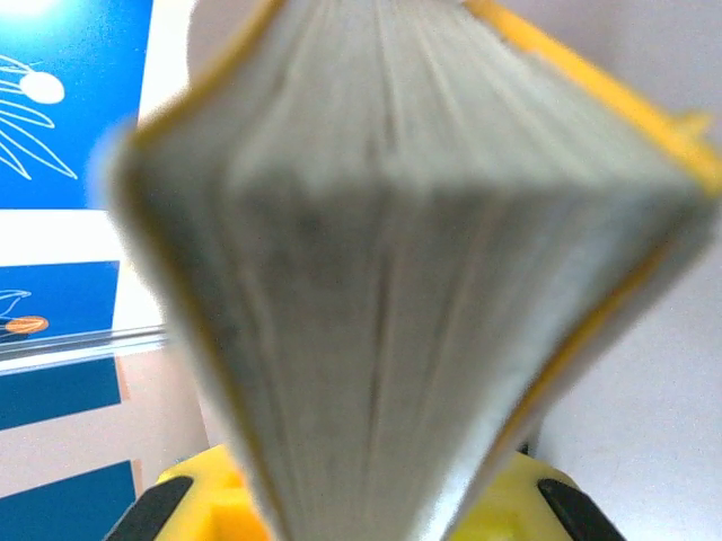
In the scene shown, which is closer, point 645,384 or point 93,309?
point 645,384

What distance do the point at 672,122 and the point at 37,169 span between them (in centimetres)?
60.1

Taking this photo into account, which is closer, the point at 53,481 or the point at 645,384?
the point at 645,384

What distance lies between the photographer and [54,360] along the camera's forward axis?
820 mm

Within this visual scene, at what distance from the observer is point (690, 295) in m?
0.19

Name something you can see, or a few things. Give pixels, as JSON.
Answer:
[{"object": "yellow book", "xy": [395, 259]}]

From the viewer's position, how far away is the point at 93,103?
46.3 cm

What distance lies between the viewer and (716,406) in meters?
0.18

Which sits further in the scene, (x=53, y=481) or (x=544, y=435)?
(x=53, y=481)

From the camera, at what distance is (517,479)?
0.06m

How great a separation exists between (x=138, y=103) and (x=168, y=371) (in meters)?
0.60

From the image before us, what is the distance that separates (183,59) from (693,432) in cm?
51.2

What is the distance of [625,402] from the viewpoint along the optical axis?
8.34 inches

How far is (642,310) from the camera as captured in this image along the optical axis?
204 millimetres

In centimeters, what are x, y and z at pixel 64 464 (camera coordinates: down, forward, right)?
(33.7, 75.1, -50.2)

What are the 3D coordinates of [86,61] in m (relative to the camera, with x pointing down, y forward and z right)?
(-0.202, 0.425, -0.264)

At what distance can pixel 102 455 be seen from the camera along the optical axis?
30.73 inches

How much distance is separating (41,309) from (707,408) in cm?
87.5
